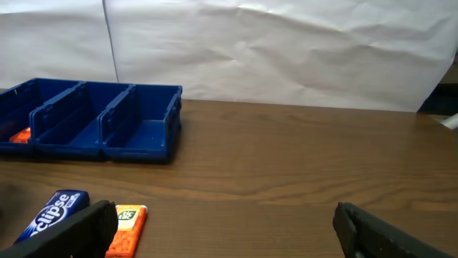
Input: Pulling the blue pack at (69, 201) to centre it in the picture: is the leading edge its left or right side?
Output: Right.
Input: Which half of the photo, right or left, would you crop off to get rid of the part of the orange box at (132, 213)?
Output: Left.
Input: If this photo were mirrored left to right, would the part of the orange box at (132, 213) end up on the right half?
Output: Yes.
